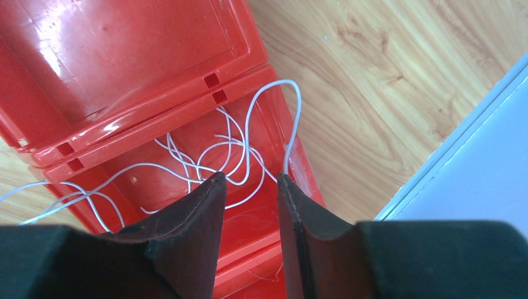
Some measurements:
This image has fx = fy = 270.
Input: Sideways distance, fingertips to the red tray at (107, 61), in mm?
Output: Roughly 111 mm to the left for the red tray at (107, 61).
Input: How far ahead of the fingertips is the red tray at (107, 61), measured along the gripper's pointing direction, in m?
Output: Still 0.097 m.
